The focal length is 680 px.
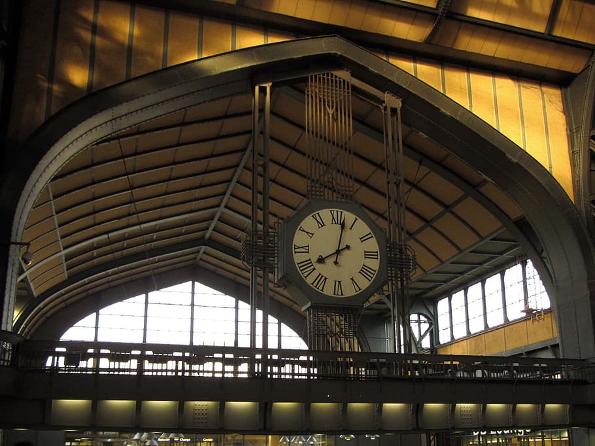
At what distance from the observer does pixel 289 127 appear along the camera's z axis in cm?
2948

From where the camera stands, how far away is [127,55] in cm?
1950

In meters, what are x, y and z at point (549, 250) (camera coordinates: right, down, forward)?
(8.66, 0.95, 23.36)

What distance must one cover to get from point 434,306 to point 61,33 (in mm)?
32374

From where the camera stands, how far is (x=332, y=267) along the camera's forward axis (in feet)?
59.7

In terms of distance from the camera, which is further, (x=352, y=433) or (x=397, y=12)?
(x=397, y=12)

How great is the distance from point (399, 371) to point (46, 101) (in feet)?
38.7

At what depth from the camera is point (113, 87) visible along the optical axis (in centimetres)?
1888

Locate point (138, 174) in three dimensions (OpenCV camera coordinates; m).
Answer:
(-7.21, -2.18, 30.78)

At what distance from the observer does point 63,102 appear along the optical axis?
60.0 feet

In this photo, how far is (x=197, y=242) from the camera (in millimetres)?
45094

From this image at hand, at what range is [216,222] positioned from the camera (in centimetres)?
4266

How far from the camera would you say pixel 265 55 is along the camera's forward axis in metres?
20.8

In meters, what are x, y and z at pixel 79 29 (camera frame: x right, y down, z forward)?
(-6.19, -5.51, 19.31)

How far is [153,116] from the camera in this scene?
20.6 meters

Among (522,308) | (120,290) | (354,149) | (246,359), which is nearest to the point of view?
(246,359)

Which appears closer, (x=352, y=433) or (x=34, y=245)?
(x=352, y=433)

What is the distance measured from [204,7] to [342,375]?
11.6m

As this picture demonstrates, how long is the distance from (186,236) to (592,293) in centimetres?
2764

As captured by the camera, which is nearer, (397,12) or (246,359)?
(246,359)

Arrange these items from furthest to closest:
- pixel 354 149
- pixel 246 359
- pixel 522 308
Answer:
pixel 522 308, pixel 354 149, pixel 246 359

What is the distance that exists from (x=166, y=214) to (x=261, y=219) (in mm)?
5458

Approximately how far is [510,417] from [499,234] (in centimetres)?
1515
